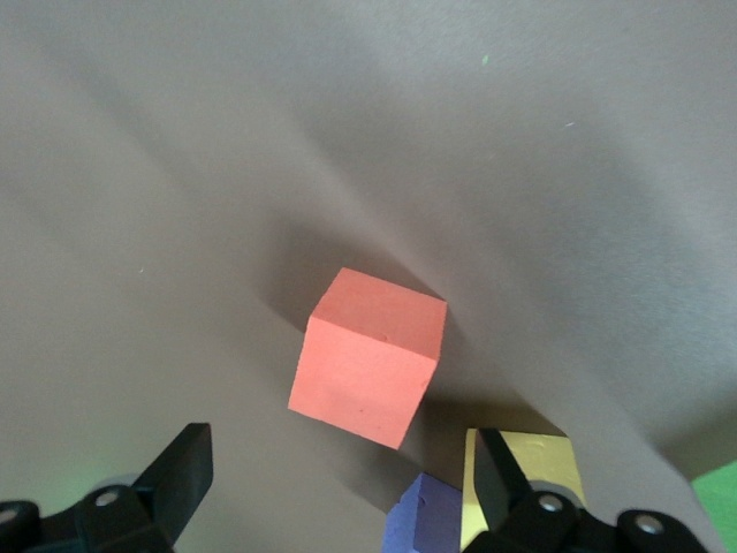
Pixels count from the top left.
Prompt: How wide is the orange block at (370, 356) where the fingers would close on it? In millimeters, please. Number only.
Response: 61

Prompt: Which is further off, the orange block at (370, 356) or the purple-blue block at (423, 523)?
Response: purple-blue block

